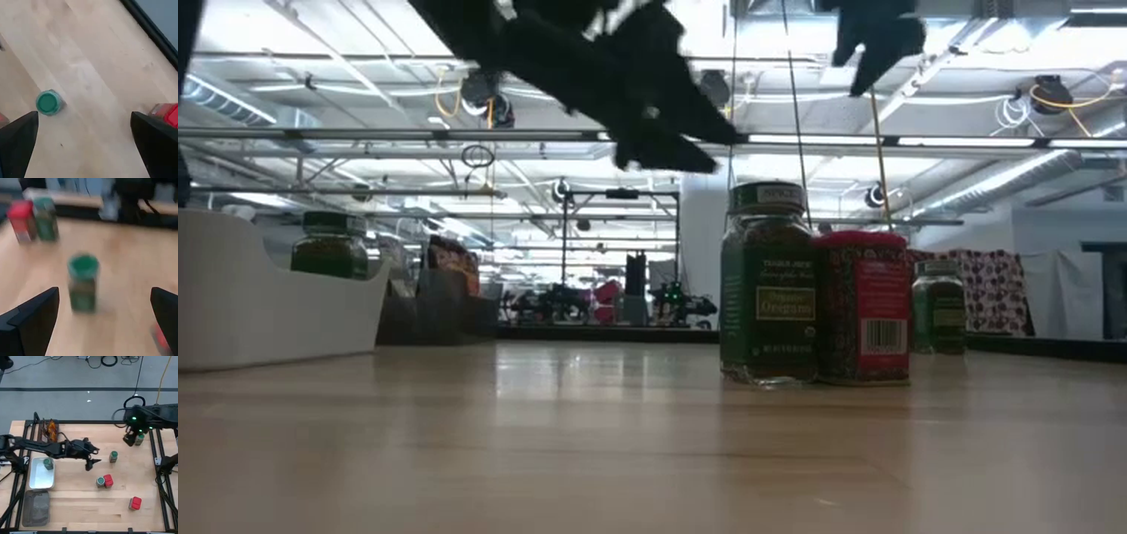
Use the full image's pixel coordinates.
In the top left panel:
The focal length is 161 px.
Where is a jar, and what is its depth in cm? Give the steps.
Position in the image: (48, 103)
Opposite edges: (39, 93), (58, 112)
Apparent size = √((58 - 39)² + (112 - 93)²) = 27 px
Actual size ≈ 5.0 cm
Distance from the camera = focal length · actual size / apparent size = 161 · 5.0 / 27 = 29.8 cm
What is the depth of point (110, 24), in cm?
40.4
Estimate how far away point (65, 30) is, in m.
0.410
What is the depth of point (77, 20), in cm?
41.0
